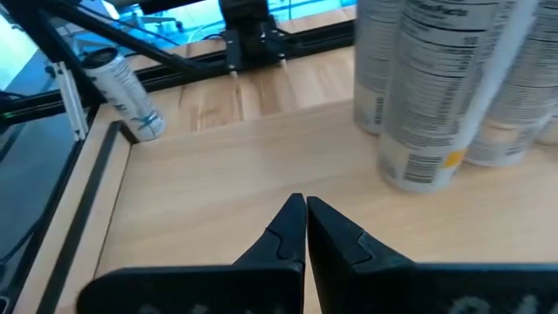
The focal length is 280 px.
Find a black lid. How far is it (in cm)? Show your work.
Location: (99, 58)
Edges: (82, 65), (117, 50)
Span in the image = √((117 - 82)² + (65 - 50)²) = 38 px
Actual span ≈ 5.4 cm
Distance from the camera = focal length · actual span / span in the image = 280 · 5.4 / 38 = 39.8 cm
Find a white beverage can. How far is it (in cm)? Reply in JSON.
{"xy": [378, 12], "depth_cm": 17.1}
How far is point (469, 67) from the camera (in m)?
0.124
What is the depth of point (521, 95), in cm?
15.6
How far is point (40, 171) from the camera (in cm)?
50.8
